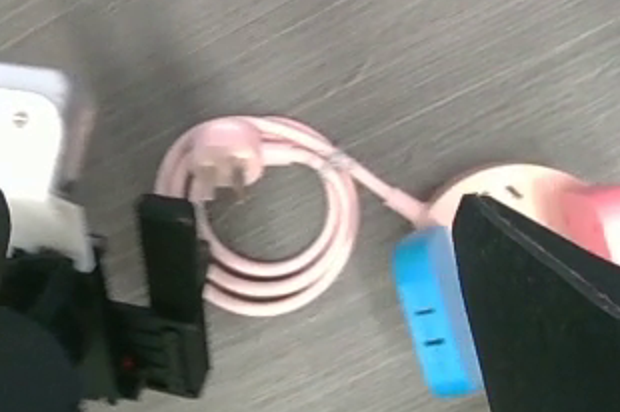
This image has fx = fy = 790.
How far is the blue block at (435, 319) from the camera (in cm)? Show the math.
Real size ≈ 6.9 cm
Edges: (416, 230), (452, 396)
Size in pixels = √((452 − 416)² + (396 − 230)²) = 170 px
Distance = focal length × real size ÷ size in pixels = 790 × 6.9 ÷ 170 = 32.1 cm
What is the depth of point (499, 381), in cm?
12.3
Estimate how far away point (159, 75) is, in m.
0.417
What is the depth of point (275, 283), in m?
0.396
